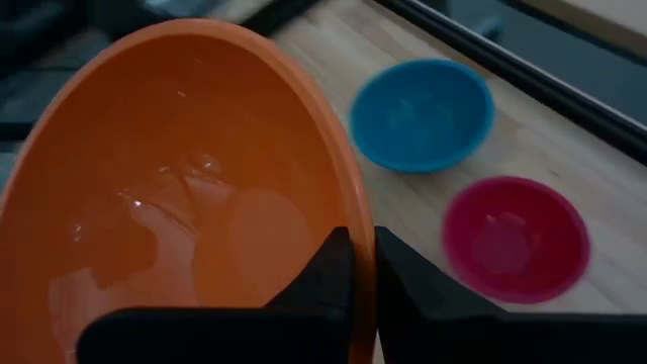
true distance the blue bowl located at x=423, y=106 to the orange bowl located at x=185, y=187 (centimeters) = 33
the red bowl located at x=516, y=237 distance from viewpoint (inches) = 13
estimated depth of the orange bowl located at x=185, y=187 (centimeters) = 18
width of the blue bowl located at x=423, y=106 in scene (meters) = 0.15
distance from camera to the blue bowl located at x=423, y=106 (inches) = 17
